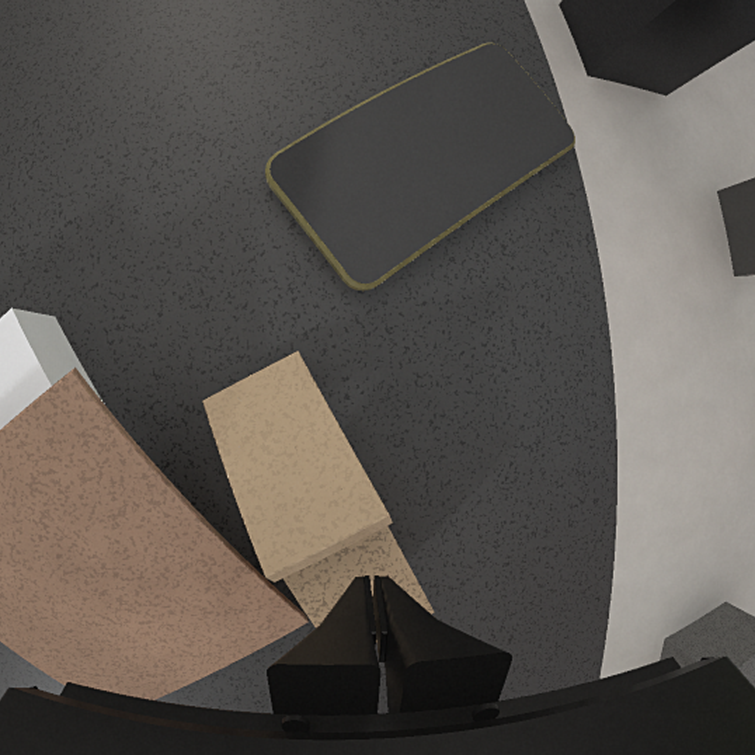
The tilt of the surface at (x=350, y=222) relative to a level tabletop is 0°.
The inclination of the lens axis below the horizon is 79°.
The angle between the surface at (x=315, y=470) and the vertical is 49°.
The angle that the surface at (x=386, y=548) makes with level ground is 0°.
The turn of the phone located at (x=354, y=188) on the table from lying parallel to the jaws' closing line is 37°.
